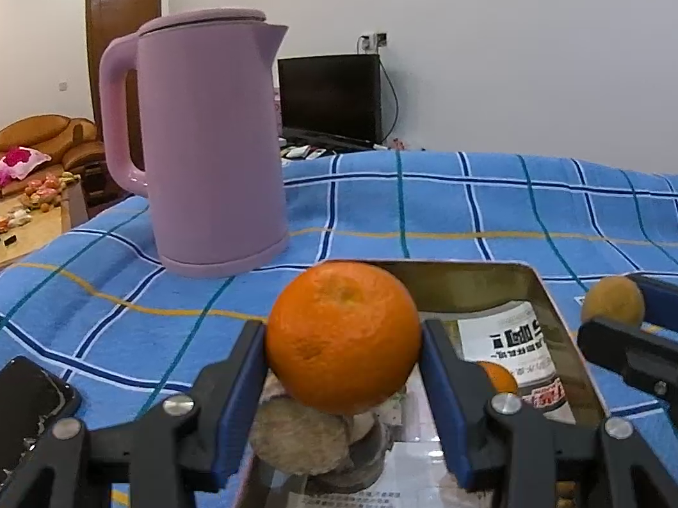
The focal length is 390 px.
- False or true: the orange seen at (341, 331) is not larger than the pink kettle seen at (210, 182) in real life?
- True
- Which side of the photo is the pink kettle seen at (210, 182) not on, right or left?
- Right
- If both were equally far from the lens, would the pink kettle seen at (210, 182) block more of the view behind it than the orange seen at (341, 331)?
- Yes
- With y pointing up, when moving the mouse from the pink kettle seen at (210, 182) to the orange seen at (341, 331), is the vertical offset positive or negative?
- Negative
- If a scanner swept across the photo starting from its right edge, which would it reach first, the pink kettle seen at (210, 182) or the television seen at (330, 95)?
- The television
